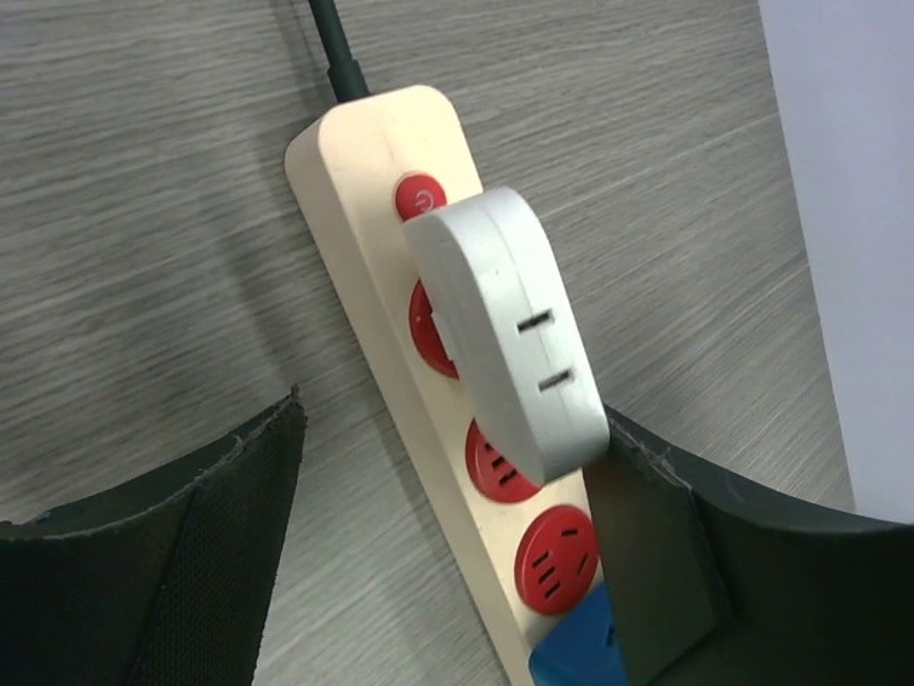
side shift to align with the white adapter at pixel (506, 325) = 0.5 in right.
